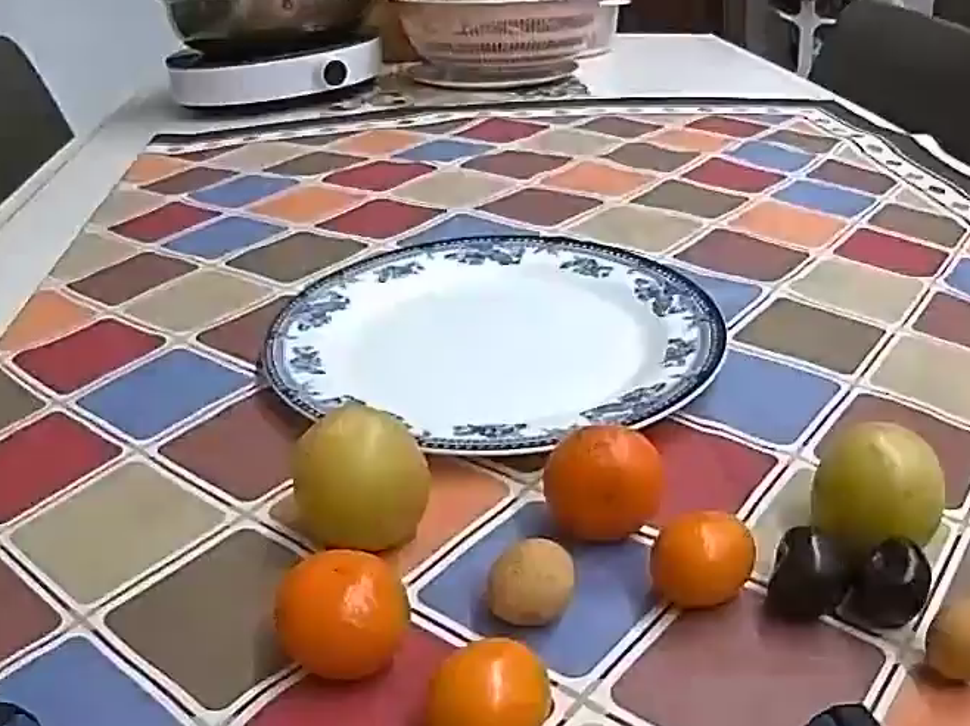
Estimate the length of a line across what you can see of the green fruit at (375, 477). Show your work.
True size ≈ 4.6 cm
Edge pixels: (294, 477), (429, 477)
Apparent size = 429 - 294 = 135 px
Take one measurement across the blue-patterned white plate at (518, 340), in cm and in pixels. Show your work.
True size ≈ 21.6 cm
Edge pixels: (266, 343), (726, 343)
Apparent size = 726 - 266 = 460 px
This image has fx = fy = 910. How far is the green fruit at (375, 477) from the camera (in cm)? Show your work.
Distance from the camera = focal length * true size / apparent size = 910 * 4.6 / 135 = 31.0 cm
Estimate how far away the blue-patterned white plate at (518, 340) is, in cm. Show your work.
Distance from the camera = focal length * true size / apparent size = 910 * 21.6 / 460 = 42.7 cm
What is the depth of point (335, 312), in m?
0.460
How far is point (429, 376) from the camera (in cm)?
40.9
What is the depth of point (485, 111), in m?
0.837
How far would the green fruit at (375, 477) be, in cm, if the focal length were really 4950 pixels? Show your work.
Distance from the camera = focal length * true size / apparent size = 4950 * 4.6 / 135 = 168.7 cm
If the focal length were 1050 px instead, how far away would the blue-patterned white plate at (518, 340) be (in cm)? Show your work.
Distance from the camera = focal length * true size / apparent size = 1050 * 21.6 / 460 = 49.3 cm
